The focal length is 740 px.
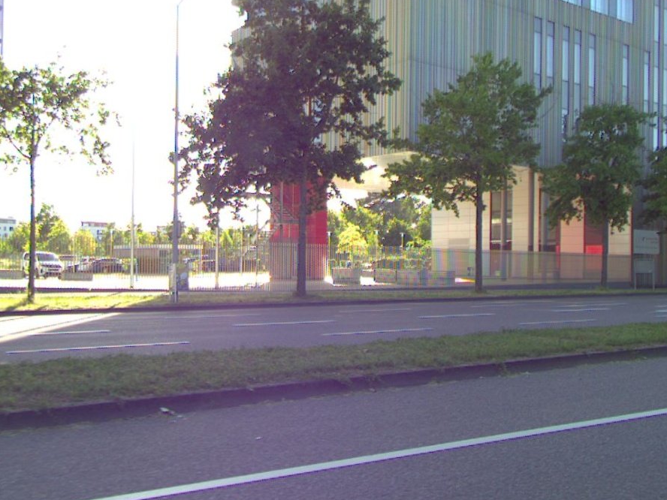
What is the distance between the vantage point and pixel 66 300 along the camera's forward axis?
798 inches

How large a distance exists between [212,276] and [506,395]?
1062 inches

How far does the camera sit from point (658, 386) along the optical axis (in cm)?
873

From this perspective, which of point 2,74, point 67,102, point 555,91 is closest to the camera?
point 2,74

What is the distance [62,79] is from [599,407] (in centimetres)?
1790

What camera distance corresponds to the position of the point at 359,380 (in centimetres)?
795

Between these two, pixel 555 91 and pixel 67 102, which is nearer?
pixel 67 102

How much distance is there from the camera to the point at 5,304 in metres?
18.9

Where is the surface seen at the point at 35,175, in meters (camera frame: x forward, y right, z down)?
(20.67, -8.74, -2.10)

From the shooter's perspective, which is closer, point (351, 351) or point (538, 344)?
point (351, 351)

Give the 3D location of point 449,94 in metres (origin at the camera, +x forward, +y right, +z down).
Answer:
(30.27, 4.44, -5.90)

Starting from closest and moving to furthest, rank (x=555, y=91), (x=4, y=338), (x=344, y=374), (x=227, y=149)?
(x=344, y=374), (x=4, y=338), (x=227, y=149), (x=555, y=91)

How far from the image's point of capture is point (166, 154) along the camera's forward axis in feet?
81.6

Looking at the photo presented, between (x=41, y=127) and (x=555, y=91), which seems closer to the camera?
(x=41, y=127)

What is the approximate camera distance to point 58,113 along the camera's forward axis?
21.3m

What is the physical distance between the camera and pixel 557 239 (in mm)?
59087

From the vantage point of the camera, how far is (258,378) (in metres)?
7.24

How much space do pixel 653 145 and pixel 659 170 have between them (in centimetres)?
185

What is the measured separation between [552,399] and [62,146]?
18177 mm

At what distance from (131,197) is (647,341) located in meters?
23.8

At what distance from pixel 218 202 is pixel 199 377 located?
832 inches

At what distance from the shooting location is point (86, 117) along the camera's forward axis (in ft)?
68.4

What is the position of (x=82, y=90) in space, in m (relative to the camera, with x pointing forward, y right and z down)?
(21.26, -7.53, -4.59)
